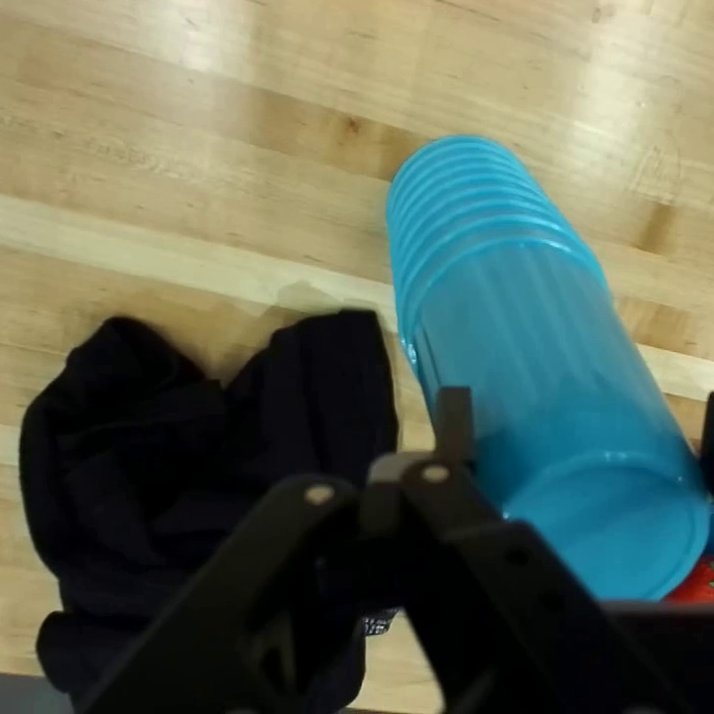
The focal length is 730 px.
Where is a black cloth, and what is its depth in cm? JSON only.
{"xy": [157, 449], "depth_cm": 33.7}
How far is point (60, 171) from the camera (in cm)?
33.2
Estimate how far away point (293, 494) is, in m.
0.113
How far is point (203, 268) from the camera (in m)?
0.360
